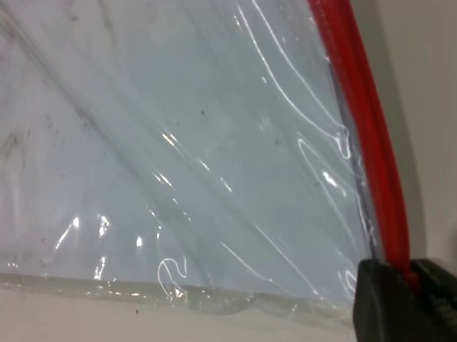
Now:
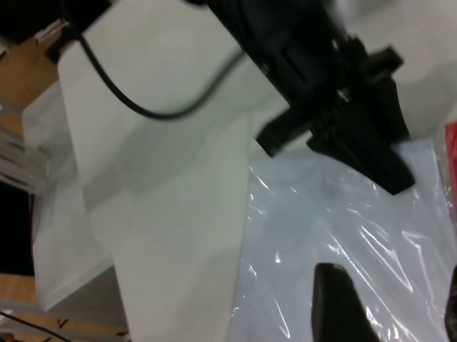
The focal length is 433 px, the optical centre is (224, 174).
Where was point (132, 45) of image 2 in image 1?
out of view
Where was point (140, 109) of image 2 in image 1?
out of view
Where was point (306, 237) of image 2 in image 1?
[63, 33]
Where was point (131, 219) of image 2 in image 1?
out of view
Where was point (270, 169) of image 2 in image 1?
out of view
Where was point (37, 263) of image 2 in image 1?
out of view
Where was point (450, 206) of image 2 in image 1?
out of view
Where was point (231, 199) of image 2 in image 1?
out of view
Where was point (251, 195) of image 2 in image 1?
out of view
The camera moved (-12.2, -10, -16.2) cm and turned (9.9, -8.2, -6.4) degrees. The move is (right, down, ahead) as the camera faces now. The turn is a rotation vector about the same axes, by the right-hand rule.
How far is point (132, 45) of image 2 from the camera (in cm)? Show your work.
Match in image 1: out of view, so can't triangulate
Depth ≈ 68.8 cm
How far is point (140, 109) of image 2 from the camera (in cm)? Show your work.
Match in image 1: out of view, so can't triangulate
Depth ≈ 61.8 cm
